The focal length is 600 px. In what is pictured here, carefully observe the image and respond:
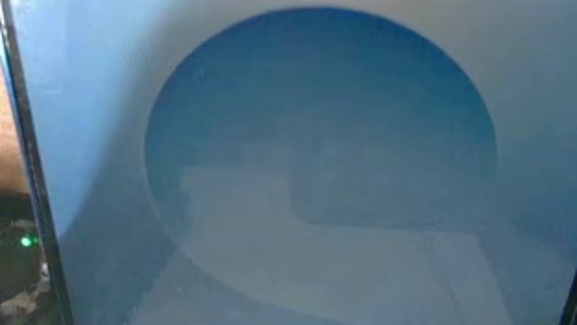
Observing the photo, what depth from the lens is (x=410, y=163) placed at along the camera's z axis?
0.074 m

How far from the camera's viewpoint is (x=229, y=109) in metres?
0.072

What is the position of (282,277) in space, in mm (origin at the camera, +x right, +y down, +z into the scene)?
(-1, 16, 84)

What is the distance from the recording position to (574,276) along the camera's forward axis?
3.19 inches

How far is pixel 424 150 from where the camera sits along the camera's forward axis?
73 mm

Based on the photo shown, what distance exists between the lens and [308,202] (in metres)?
0.077

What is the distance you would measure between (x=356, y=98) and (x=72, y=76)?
33 mm

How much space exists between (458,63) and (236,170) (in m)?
0.030

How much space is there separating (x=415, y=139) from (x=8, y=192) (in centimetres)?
50.6

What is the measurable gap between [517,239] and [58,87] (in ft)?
0.199

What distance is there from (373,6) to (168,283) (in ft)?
0.155

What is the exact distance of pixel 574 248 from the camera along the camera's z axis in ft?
0.258

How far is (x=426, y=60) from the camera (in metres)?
0.067

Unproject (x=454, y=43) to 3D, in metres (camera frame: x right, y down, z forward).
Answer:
(0.019, -0.013, 0.066)

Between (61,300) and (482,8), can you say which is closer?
(482,8)

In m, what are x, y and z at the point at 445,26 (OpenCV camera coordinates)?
(0.018, -0.015, 0.065)

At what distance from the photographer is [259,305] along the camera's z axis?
0.087 metres

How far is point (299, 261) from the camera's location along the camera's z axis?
0.082 meters

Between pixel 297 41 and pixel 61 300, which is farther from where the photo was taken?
pixel 61 300
